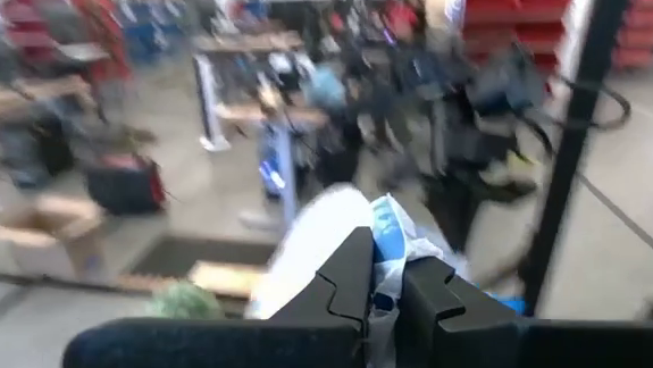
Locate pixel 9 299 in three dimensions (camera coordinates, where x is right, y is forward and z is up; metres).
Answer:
(-1.662, 1.961, -0.605)

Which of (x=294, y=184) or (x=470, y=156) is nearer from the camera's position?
(x=470, y=156)

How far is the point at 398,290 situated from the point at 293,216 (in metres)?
2.466

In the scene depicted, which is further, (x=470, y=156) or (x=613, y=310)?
(x=613, y=310)

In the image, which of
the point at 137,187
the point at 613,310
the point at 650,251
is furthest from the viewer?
the point at 137,187

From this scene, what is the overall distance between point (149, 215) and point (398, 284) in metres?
2.951

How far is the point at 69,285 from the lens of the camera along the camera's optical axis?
2053mm

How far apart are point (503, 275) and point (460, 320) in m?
0.692

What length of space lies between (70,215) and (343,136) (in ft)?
6.938

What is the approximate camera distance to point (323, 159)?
90.6cm

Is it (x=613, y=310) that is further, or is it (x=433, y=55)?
(x=613, y=310)

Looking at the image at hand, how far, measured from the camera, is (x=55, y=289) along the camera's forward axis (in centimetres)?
202.7

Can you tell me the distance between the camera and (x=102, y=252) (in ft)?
7.576

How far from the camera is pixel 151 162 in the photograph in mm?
2623

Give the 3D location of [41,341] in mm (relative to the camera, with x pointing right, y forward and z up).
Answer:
(-1309, 1714, -723)

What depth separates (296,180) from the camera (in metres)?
2.454

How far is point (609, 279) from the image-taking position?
190.1 centimetres

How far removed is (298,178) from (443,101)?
2071 mm

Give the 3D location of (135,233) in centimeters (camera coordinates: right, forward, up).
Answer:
(-128.5, 250.5, -33.3)

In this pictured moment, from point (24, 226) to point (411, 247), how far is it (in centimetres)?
274.9

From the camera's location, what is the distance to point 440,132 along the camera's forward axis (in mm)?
432

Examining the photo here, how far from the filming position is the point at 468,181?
41.8 centimetres

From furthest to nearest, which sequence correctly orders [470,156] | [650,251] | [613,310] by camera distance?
1. [650,251]
2. [613,310]
3. [470,156]
